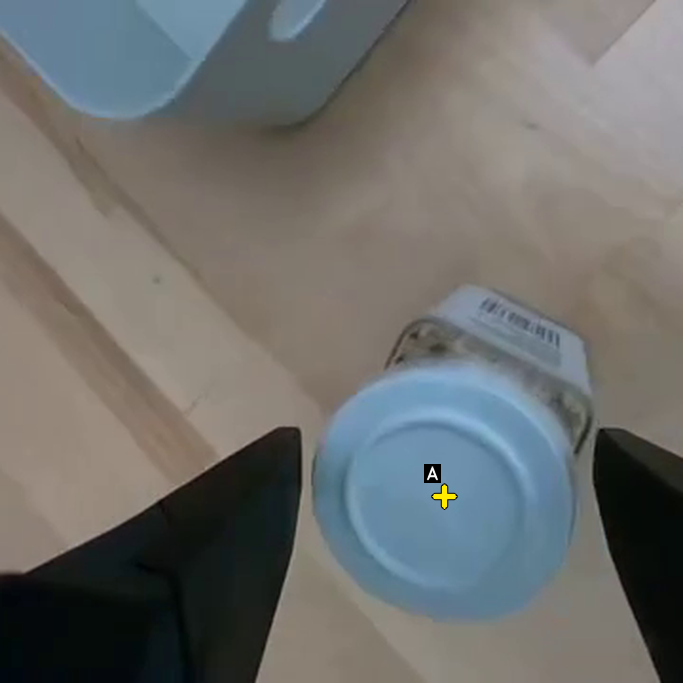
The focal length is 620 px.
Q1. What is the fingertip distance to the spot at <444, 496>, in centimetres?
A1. 1.3 centimeters.

